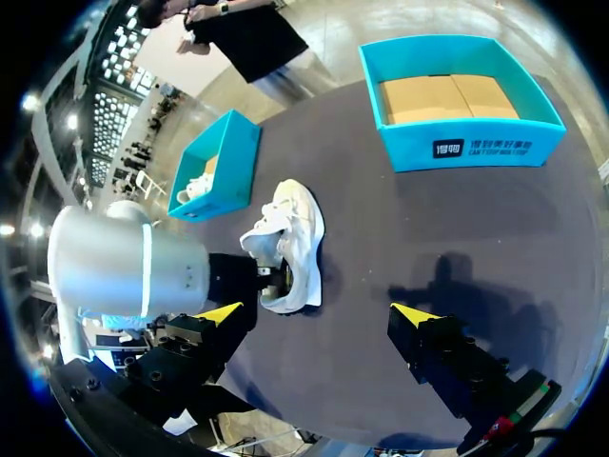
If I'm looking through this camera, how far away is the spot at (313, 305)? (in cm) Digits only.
38.9
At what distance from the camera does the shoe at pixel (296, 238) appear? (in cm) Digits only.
36.8
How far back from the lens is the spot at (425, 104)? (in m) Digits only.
0.349
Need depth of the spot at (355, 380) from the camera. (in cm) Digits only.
33.0
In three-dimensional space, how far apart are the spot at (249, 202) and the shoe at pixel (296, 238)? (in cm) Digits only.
27.7
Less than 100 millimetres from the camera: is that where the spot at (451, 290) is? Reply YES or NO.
NO.
